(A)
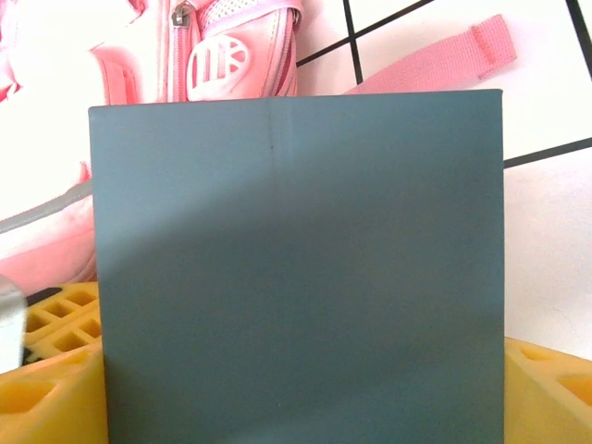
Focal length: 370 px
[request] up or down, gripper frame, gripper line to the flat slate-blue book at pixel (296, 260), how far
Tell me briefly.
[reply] I'd say 3.4 centimeters up.
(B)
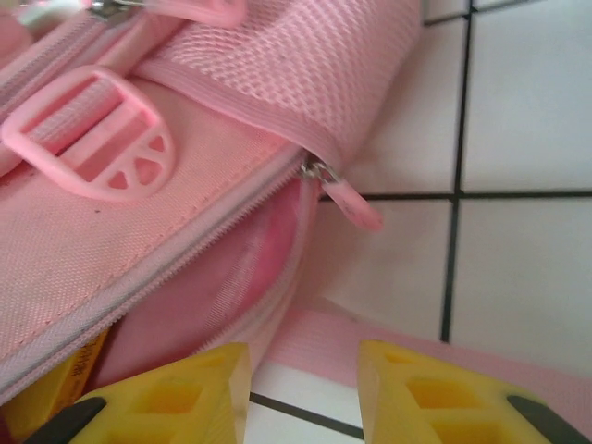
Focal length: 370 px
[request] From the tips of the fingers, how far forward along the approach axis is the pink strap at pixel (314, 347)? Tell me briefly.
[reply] 5.4 centimeters.
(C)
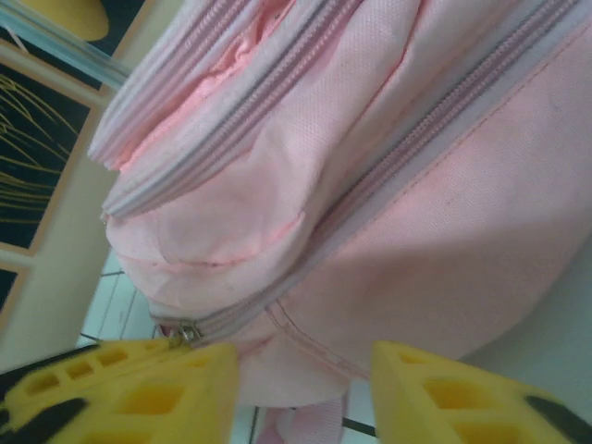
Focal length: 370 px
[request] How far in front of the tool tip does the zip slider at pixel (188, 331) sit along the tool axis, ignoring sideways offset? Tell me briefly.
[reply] Close to 4.9 centimeters.
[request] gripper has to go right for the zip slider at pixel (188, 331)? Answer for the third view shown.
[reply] No
